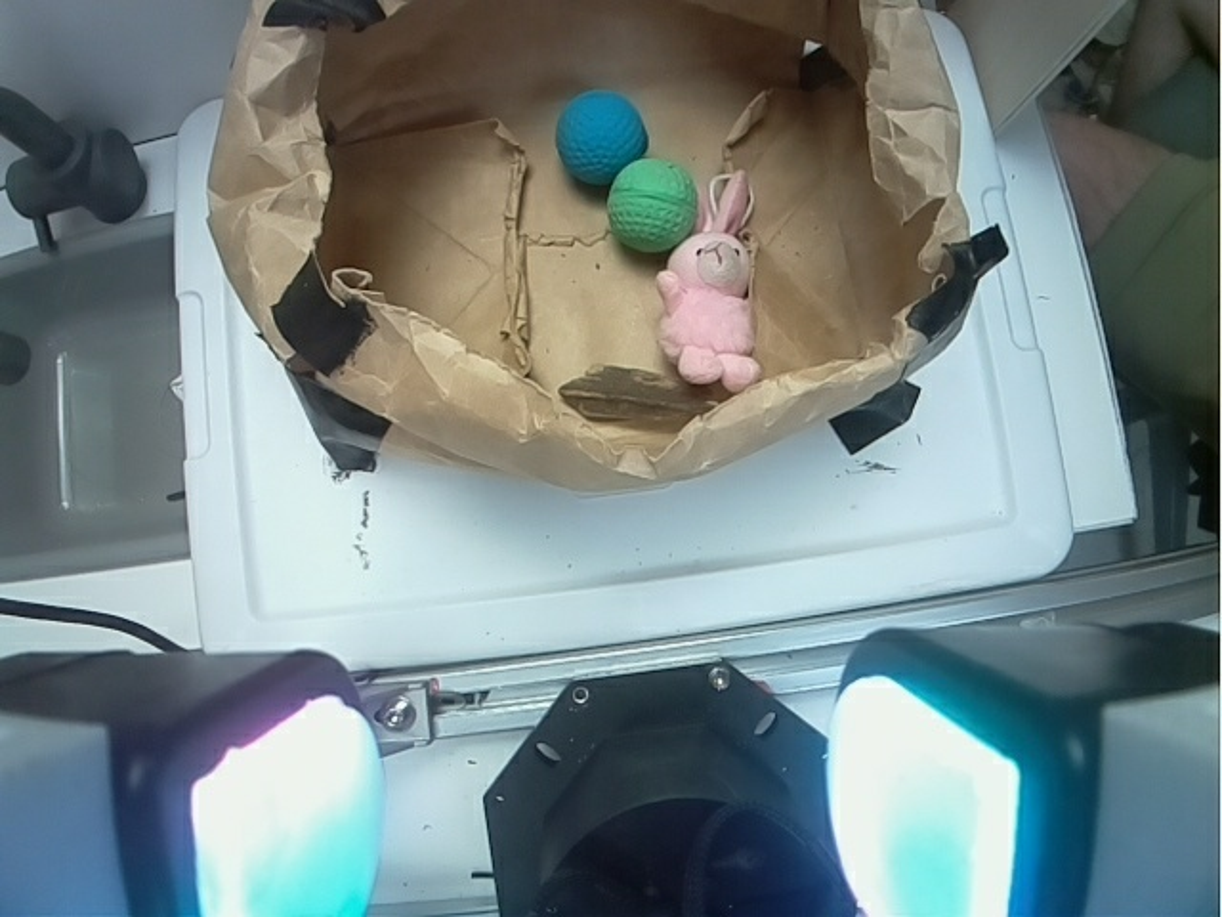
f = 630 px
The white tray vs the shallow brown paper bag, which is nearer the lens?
The shallow brown paper bag is nearer the lens.
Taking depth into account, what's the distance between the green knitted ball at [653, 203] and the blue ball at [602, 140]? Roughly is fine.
About 4 centimeters apart.
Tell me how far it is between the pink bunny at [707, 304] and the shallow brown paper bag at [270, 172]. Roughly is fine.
I'd say 17 centimeters.
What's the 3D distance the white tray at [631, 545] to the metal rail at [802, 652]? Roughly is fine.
Approximately 9 centimeters.
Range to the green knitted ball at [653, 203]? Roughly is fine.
Roughly 27 centimeters from the viewpoint.
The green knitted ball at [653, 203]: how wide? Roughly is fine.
It's about 4 centimeters across.
